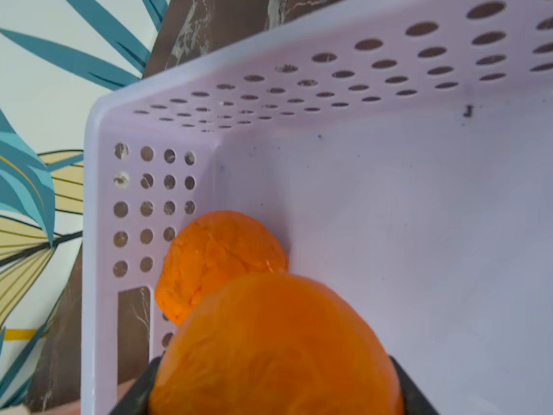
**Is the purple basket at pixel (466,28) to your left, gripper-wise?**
No.

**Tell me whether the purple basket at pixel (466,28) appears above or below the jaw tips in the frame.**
Above.

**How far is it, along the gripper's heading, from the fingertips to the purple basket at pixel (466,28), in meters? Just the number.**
0.034

